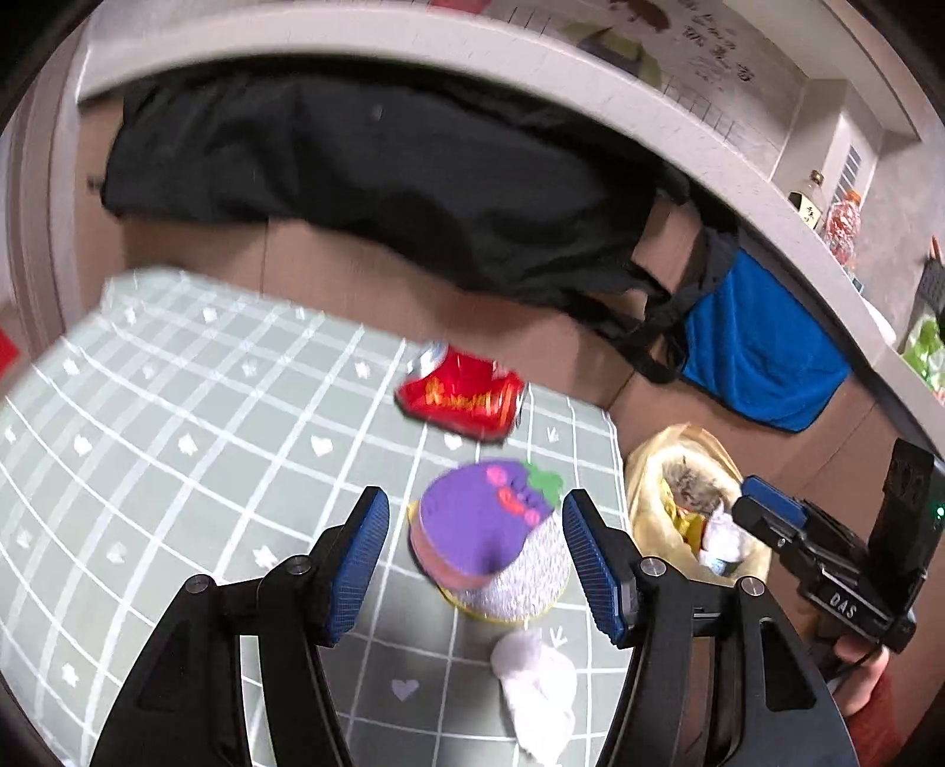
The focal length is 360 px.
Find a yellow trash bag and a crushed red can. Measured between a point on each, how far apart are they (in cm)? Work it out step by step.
Yellow trash bag: pixel (684, 456), depth: about 41.5 cm
Crushed red can: pixel (454, 390), depth: about 30.9 cm
Difference across the image: about 30.5 cm
Depth difference = 41.5 - 30.9 = 10.6 cm
Straight-line distance = sqrt(difference across the image^2 + depth difference^2) = sqrt(30.5^2 + 10.6^2) = 32.3 cm
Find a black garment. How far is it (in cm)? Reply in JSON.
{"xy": [500, 190], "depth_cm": 25.7}
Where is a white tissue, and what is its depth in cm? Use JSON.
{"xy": [539, 680], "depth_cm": 17.1}
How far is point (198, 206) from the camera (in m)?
0.264
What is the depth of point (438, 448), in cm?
29.0
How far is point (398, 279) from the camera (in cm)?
34.7
